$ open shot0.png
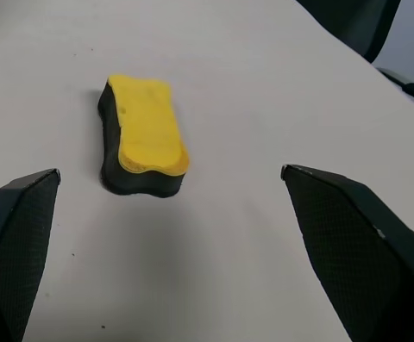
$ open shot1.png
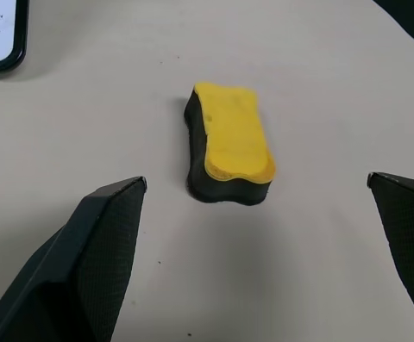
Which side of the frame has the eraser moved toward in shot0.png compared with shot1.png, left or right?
left
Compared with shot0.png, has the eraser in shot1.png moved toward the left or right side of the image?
right
